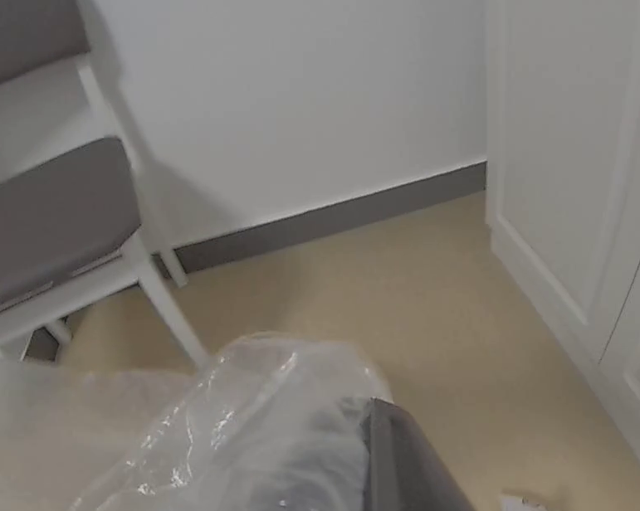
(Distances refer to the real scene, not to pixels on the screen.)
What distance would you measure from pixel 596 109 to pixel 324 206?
694mm

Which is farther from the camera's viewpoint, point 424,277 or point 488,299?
point 424,277

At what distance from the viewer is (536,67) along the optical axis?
1.678ft

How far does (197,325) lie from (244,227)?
0.26 m

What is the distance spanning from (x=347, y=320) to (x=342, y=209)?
296 mm

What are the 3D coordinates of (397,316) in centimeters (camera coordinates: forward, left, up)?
(87.6, -15.7, -12.7)

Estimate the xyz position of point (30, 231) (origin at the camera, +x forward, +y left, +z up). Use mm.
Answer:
(543, 407, 21)

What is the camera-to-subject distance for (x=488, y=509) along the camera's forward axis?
566 mm

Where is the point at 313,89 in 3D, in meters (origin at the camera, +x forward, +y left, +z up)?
(0.841, 0.017, 0.340)

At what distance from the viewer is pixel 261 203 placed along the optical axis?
1.00 metres

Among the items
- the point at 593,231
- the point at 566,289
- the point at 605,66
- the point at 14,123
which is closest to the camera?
the point at 605,66

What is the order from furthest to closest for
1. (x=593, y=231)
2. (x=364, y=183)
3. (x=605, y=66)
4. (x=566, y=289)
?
(x=364, y=183) > (x=566, y=289) > (x=593, y=231) > (x=605, y=66)

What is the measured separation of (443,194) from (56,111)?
3.032 feet

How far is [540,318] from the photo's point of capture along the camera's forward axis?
78.3 cm

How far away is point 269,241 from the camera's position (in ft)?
3.53

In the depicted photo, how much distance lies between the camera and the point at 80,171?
657 mm

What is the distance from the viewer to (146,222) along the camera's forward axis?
0.94 m

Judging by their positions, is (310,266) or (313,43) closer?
(313,43)

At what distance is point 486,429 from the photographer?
2.174ft

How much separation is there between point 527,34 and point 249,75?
52.7 cm

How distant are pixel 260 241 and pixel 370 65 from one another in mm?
501

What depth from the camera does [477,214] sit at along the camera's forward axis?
3.411ft

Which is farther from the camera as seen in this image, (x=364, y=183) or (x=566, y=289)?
(x=364, y=183)
